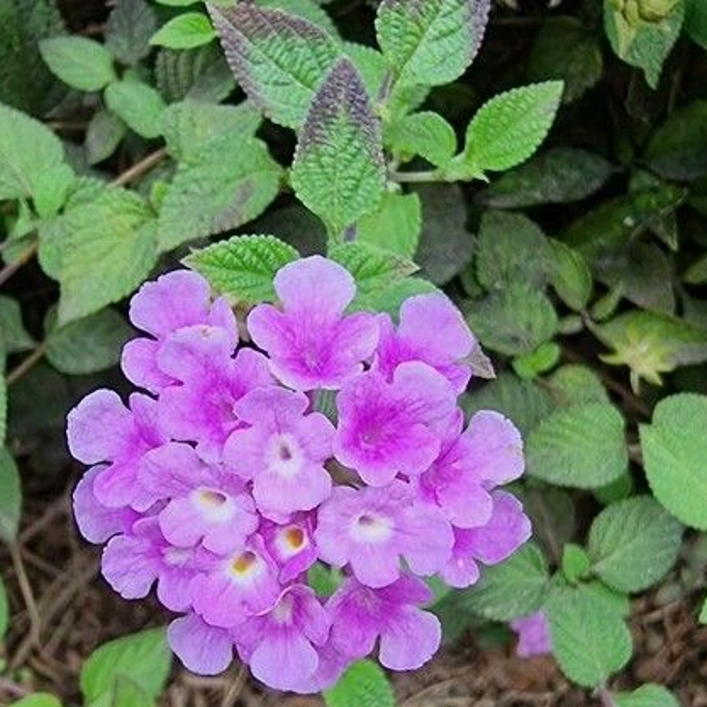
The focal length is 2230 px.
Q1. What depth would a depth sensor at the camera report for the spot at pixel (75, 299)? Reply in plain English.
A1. Somewhere near 0.234 meters.

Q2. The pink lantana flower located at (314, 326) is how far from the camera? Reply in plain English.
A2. Roughly 0.190 meters from the viewpoint.

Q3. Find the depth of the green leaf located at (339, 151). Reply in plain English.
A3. The camera is 0.198 meters from the green leaf located at (339, 151).

